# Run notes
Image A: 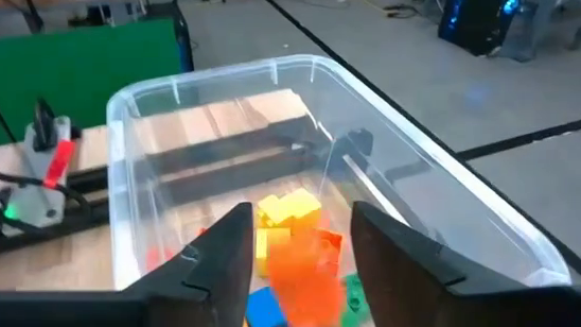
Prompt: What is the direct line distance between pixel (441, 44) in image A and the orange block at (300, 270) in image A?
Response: 2.94 metres

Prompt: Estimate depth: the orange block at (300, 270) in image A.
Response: 0.23 metres

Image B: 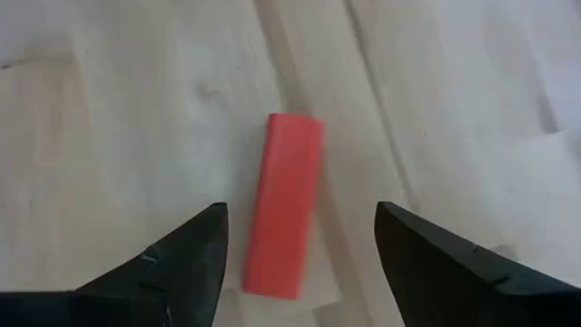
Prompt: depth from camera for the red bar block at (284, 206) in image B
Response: 0.14 metres

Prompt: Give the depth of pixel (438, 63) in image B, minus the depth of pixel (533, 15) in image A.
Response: -2.17 metres

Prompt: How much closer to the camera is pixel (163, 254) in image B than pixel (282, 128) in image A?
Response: 0.28 metres

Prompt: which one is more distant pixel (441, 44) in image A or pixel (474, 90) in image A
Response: Pixel (441, 44) in image A

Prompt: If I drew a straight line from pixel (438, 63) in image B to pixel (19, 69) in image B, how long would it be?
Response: 0.20 metres

